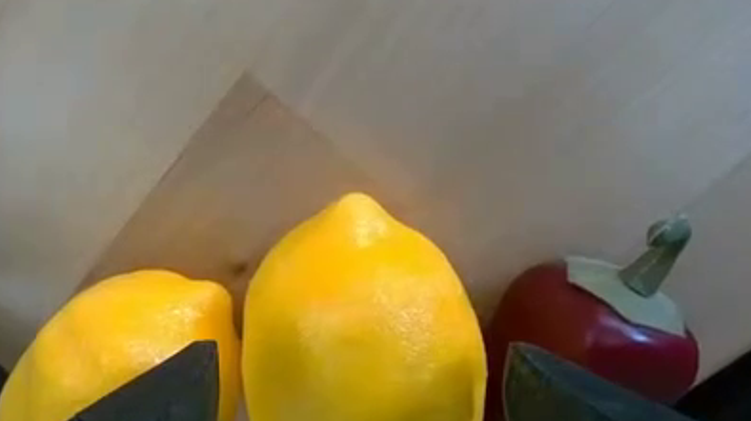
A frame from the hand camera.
If the lemon near (365, 355) were shoved sideways into the chili near (589, 336), which side of the lemon near (365, 355) would take the hit, left or right, as the camera sees it?
Right.
Suppose a straight sweep across the picture passes the lemon near (365, 355) and then the chili near (589, 336). Does it end on the right or left side?
Right.
